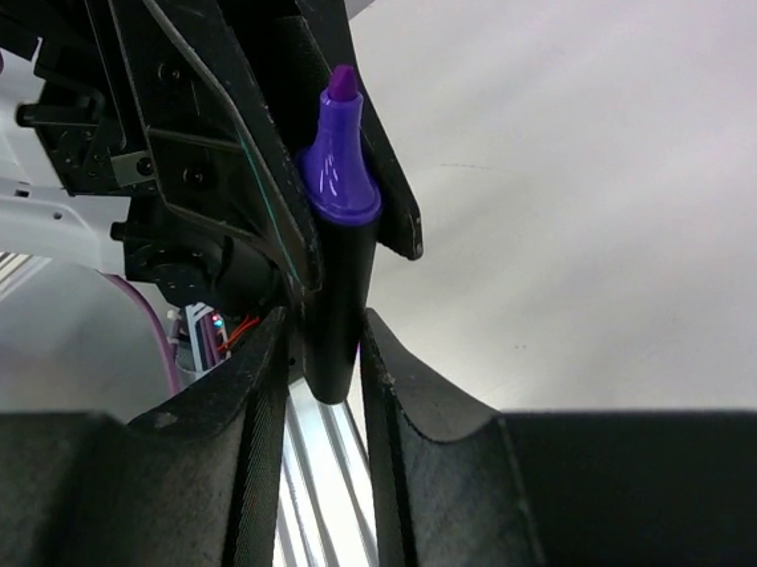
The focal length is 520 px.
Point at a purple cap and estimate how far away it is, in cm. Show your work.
Location: (341, 189)
Edge pixels: (323, 92), (347, 224)
Size in pixels = sqrt((347 - 323)**2 + (224 - 92)**2) = 134 px
Actual size ~ 2.5 cm
Depth = focal length * actual size / size in pixels = 520 * 2.5 / 134 = 9.7 cm
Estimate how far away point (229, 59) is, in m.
0.113
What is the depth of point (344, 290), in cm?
11.8
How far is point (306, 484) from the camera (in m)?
0.368
